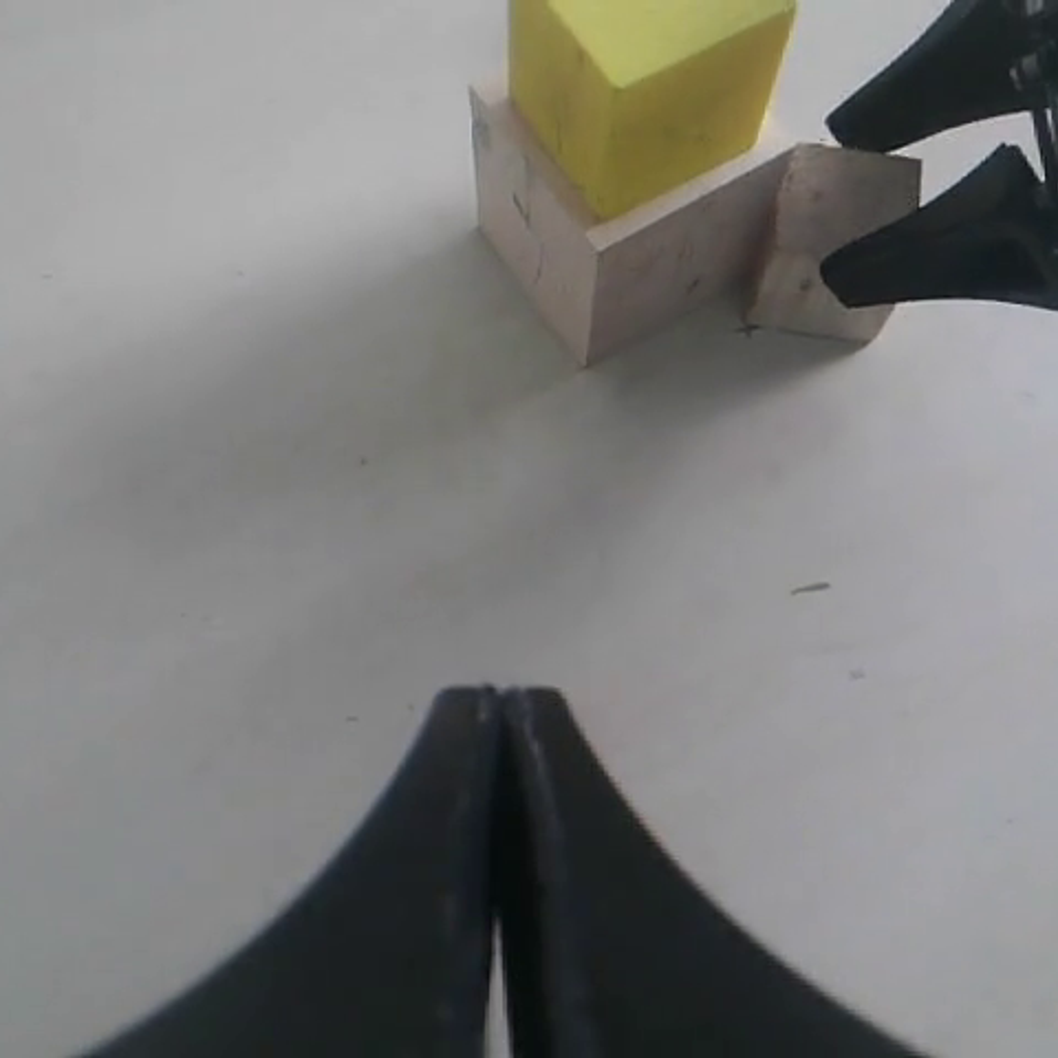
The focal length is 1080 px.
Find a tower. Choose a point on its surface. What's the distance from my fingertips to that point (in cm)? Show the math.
Where the fingertips would meet: at (513, 769), depth ~ 12.0 cm
Tower: at (624, 157), depth ~ 32.3 cm
Ahead = object depth - fingertip depth = 32.3 - 12.0 = 20.3 cm
Right of the fingertips ~ 3.6 cm
Down from the fingertips ~ -12.8 cm
Straight-line distance = sqrt(ahead**2 + right**2 + down**2) = sqrt(20.3**2 + 3.6**2 + (-12.8)**2) = 24.3 cm
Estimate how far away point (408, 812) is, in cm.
8.8
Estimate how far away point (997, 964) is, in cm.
32.9
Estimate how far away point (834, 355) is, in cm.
41.5
